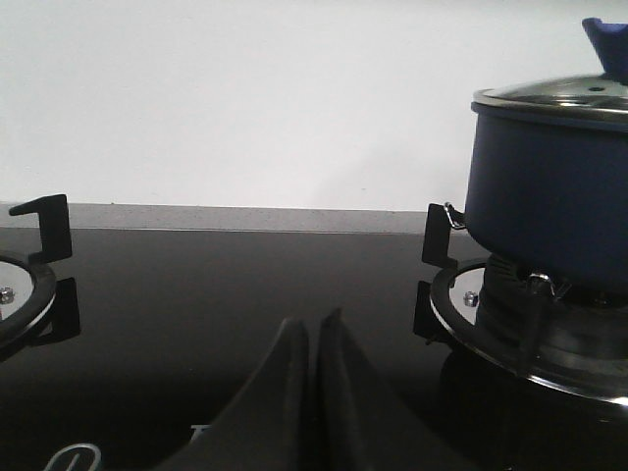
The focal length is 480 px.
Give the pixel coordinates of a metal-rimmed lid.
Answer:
[549,98]

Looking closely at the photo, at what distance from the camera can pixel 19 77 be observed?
0.51m

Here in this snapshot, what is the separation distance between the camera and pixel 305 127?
54.9cm

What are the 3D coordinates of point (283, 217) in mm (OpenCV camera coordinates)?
(-36, 4, 538)

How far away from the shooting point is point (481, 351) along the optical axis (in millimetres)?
280

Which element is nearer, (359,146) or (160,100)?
(160,100)

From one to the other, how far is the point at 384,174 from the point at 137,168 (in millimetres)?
285

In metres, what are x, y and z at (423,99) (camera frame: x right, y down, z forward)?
(0.124, -0.130, 0.550)

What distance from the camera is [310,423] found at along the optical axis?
0.09 meters

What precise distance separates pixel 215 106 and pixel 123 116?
100 mm

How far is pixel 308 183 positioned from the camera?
571 millimetres

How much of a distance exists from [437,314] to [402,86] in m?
0.31

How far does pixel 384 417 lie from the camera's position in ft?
0.22

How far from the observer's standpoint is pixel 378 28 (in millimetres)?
522

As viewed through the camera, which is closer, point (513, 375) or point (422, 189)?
point (513, 375)

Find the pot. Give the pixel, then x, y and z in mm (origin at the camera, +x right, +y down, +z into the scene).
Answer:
(549, 196), at (120, -9, 247)

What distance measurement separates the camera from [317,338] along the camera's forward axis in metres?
0.30

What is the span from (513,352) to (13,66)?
1.761 ft

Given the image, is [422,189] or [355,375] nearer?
[355,375]
